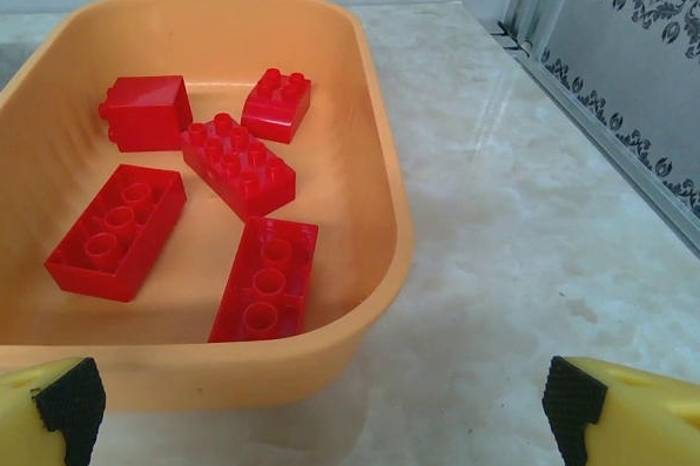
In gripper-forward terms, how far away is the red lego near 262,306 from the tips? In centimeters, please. Along the tool axis, the red lego near 262,306 sits beyond the tool tip by 7 centimeters.
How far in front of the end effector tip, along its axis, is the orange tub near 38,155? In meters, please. Projected onto the approach axis, the distance from the fingertips to the orange tub near 38,155 comes to 0.13 meters.
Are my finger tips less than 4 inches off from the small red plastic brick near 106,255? No
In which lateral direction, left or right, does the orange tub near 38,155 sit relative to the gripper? Relative to the end effector, the orange tub near 38,155 falls on the left.
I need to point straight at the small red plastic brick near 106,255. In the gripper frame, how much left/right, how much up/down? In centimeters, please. The sideways and vertical offset from the gripper's axis to the small red plastic brick near 106,255 is 9 centimeters to the left and 3 centimeters down.
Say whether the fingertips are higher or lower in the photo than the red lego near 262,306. In the photo, the fingertips appear lower than the red lego near 262,306.
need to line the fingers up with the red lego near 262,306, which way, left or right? Relative to my fingers, the red lego near 262,306 is on my left.
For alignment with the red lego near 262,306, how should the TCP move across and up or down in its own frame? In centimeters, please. To line the gripper up with the red lego near 262,306 in its own frame, it should move 2 centimeters to the left and 4 centimeters down.
